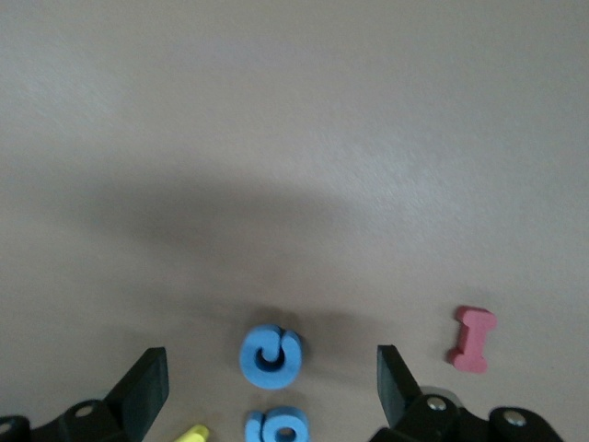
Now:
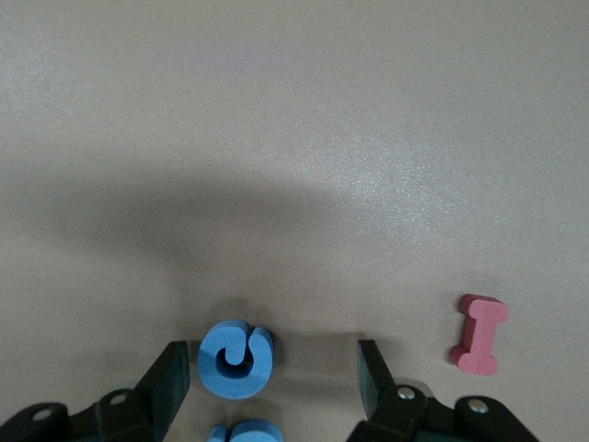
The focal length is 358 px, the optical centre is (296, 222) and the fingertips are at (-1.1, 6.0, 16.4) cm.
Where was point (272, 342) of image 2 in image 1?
[300, 344]
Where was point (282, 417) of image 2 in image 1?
[307, 405]
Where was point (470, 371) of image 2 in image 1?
[464, 369]
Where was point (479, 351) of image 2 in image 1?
[471, 353]
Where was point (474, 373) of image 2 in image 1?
[467, 371]
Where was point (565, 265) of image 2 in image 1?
[547, 281]
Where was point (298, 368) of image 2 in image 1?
[321, 365]
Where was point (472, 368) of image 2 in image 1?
[466, 367]
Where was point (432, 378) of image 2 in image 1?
[433, 375]
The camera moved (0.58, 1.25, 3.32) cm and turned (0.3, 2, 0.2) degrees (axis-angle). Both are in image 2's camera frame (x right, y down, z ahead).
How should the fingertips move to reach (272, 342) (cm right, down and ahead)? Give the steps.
In image 1: (300, 344)
Lens distortion: small
Corrected for the turn = (300, 344) rotated by (-0.3, -2, -0.2) degrees = (288, 346)
Parallax in x = 288 - 272 = 16 px
Pixels from centre = 288 - 296 = -8 px
Depth = (focal length * move right - pixels from centre * move ahead) / parallax = (358 * 0.58 - (-8) * 3.32) / 16 = (207.64 - (-26.56)) / 16 = 234.2 / 16 = 14.6 cm
Right of the camera = (x - centre x) * depth / focal length = (272 - 296) * 14.6 / 358 = -1.0 cm
Down from the camera = (y - centre y) * depth / focal length = (342 - 222) * 14.6 / 358 = 4.9 cm
Offset = (right, down, depth) - fingertips = (-1.0, 4.9, 14.6) - (-1.1, 6.0, 16.4) = (0.1, -1.1, -1.8) cm
Is that point where the fingertips would close? maybe
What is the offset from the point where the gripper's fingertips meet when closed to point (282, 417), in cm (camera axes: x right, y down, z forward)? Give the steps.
In image 1: (307, 405)
Lens distortion: small
Corrected for the turn = (307, 405) rotated by (-0.3, -2, -0.2) degrees = (295, 407)
Parallax in x = 295 - 282 = 13 px
Pixels from centre = 295 - 296 = -1 px
Depth = (focal length * move right - pixels from centre * move ahead) / parallax = (358 * 0.58 - (-1) * 3.32) / 13 = (207.64 - (-3.32)) / 13 = 210.96 / 13 = 16.2 cm
Right of the camera = (x - centre x) * depth / focal length = (282 - 296) * 16.2 / 358 = -0.6 cm
Down from the camera = (y - centre y) * depth / focal length = (417 - 222) * 16.2 / 358 = 8.8 cm
Offset = (right, down, depth) - fingertips = (-0.6, 8.8, 16.2) - (-1.1, 6.0, 16.4) = (0.5, 2.8, -0.2) cm
Is that point where the fingertips would close? no
